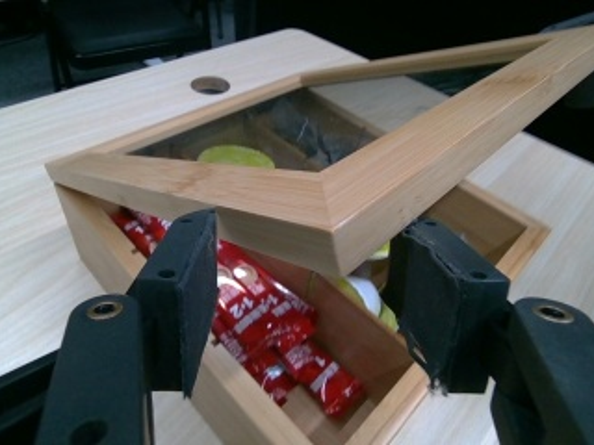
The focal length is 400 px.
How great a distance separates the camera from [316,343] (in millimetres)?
243

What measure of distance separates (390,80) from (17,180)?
319mm

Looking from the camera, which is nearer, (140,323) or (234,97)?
(140,323)

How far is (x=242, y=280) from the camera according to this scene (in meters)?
0.23

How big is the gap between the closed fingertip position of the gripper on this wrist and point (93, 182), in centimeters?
12.3

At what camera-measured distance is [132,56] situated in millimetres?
1077

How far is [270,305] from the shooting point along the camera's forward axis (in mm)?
228

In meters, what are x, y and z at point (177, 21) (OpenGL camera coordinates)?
(-0.355, 0.597, -1.167)

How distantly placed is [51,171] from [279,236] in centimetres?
20.9

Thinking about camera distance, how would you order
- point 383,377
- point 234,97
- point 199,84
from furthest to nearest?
point 199,84 → point 234,97 → point 383,377

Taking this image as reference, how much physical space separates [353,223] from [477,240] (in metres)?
0.25

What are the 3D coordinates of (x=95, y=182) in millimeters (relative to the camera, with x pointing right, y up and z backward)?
(-94, 19, -182)

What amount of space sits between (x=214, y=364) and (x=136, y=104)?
367mm

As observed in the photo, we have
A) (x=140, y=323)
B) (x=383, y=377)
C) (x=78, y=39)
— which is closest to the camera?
(x=140, y=323)

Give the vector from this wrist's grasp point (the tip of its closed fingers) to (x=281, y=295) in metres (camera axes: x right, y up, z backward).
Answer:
(-0.012, -0.035, -0.122)

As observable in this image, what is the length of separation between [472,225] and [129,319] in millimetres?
282

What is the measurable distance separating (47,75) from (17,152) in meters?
1.63

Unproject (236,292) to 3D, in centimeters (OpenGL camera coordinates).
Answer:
(-3.4, -3.9, -22.2)

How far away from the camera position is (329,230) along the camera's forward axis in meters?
0.08

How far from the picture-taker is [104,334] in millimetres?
60

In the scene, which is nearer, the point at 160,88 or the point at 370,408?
the point at 370,408

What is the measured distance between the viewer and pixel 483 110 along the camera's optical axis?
0.434 ft

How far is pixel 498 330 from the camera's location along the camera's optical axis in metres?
0.07

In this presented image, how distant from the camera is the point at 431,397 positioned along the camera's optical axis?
259 mm

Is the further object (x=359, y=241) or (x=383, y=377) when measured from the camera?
(x=383, y=377)

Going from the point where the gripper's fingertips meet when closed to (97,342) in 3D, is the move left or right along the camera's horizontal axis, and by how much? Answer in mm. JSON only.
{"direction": "left", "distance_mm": 32}

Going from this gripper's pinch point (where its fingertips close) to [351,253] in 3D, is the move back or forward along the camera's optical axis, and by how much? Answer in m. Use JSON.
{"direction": "back", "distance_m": 0.030}
